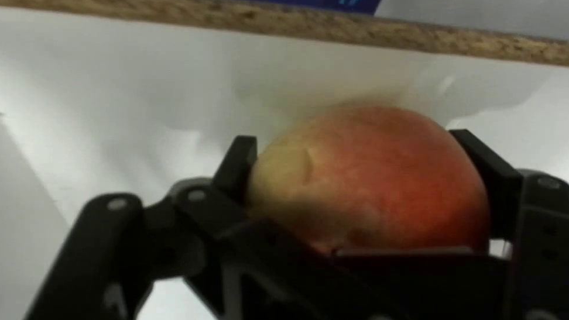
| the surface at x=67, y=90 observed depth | 0.140 metres |
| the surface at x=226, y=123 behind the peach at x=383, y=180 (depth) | 0.045 metres |
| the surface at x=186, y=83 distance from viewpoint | 0.141 metres |
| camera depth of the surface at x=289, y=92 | 0.148 metres |
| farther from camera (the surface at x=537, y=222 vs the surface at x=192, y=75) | The surface at x=192, y=75 |
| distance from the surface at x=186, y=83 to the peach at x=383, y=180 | 0.071 metres |
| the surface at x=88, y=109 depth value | 0.148 metres |
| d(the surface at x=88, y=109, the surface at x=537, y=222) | 0.138 metres |
